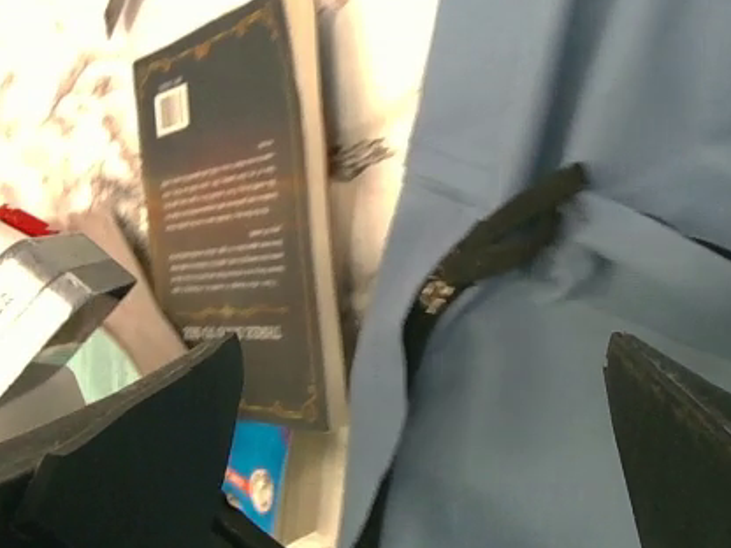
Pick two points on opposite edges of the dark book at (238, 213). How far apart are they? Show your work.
True size: about 20.6 cm
Edge pixels: (222, 17), (255, 418)
Size in the image = sqrt((255 - 222)^2 + (418 - 17)^2) = 402 px
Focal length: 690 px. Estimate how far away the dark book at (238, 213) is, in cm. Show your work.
Distance from the camera = focal length * true size / size in the image = 690 * 20.6 / 402 = 35.4 cm
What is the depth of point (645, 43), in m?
0.190
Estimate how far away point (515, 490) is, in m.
0.239
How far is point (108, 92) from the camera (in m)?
0.479
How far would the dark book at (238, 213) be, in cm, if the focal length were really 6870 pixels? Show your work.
Distance from the camera = focal length * true size / size in the image = 6870 * 20.6 / 402 = 352.0 cm
